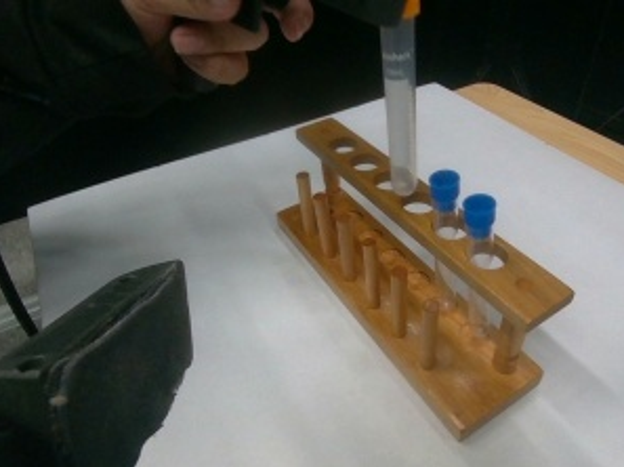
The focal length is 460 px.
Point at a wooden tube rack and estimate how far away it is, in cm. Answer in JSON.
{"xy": [469, 371], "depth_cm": 28.0}
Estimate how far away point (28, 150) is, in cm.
28.0
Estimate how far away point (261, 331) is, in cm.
32.7
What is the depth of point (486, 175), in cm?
46.0
